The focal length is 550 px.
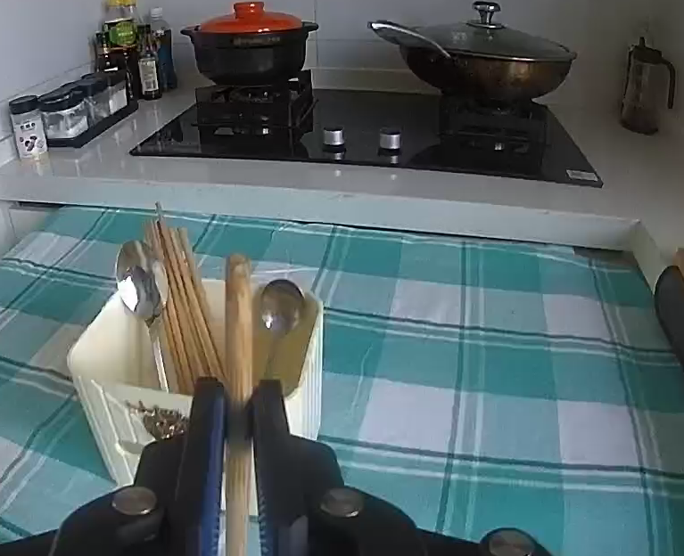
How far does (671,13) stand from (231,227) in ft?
3.145

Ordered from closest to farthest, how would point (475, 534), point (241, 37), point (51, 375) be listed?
point (475, 534)
point (51, 375)
point (241, 37)

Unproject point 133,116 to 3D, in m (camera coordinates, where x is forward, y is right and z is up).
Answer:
(1.015, -0.414, 0.328)

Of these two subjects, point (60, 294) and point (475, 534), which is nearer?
point (475, 534)

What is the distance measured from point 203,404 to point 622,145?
1.004 m

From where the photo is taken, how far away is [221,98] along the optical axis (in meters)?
0.921

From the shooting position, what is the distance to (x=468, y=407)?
1.547 ft

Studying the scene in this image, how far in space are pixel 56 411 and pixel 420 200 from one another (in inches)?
19.25

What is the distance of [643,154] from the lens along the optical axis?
864 millimetres

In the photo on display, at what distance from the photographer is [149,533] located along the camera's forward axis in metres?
0.071

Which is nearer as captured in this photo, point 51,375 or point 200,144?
point 51,375

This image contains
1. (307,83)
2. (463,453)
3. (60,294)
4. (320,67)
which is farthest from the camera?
(320,67)

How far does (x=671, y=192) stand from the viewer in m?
0.734

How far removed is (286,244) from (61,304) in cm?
28.9

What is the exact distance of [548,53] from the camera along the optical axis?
0.769 meters

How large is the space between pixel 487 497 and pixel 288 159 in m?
0.563

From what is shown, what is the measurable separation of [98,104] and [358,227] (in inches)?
23.02

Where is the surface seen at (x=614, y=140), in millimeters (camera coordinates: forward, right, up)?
(921, 525, 244)

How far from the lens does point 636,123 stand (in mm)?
1000

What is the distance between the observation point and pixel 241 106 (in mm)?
910

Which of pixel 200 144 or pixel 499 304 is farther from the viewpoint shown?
pixel 200 144

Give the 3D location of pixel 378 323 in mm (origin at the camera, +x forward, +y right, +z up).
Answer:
(569, 38, -47)

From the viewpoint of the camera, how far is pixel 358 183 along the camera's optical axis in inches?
28.49
